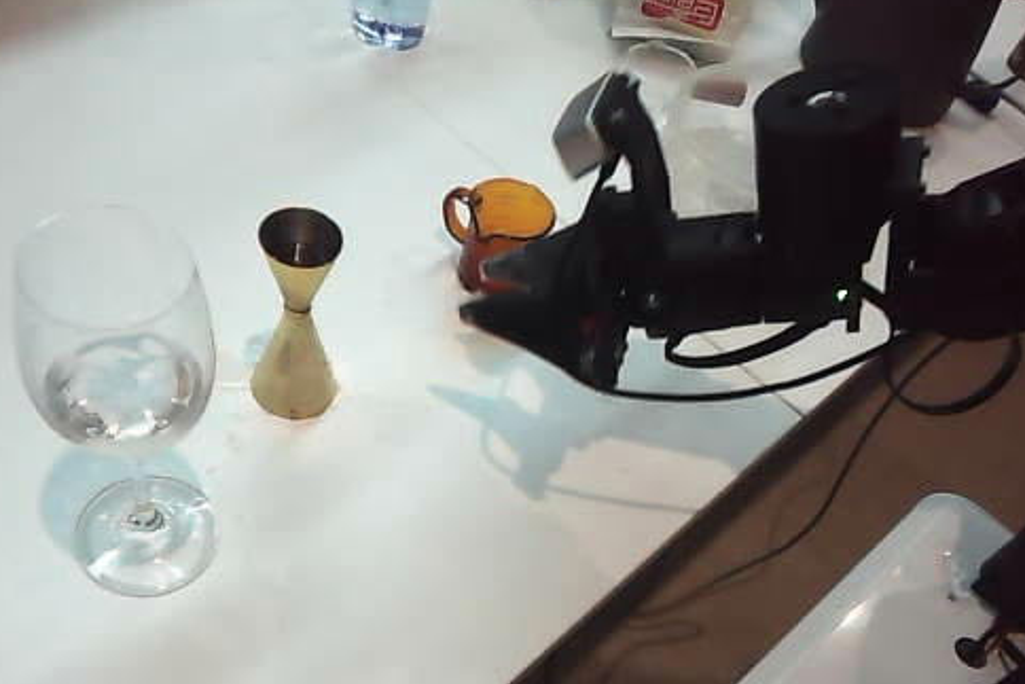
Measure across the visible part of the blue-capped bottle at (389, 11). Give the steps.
Real size: about 6.4 cm
Edges: (350, 11), (428, 11)
Apparent size = 428 - 350 = 78 px
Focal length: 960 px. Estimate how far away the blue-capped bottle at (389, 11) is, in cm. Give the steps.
Distance = focal length * real size / apparent size = 960 * 6.4 / 78 = 78.8 cm
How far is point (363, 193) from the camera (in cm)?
70.5
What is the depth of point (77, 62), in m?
0.728
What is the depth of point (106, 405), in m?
0.376
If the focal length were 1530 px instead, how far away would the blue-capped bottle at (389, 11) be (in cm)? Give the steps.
Distance = focal length * real size / apparent size = 1530 * 6.4 / 78 = 125.5 cm
